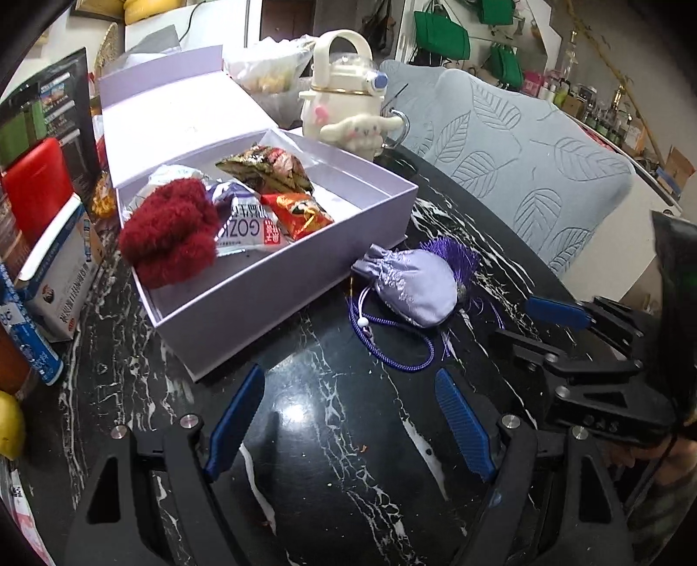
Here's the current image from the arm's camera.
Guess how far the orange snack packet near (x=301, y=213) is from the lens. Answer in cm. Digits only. 19.0
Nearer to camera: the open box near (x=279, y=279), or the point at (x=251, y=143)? open box near (x=279, y=279)
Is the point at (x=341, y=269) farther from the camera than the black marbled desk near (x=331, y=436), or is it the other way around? point at (x=341, y=269)
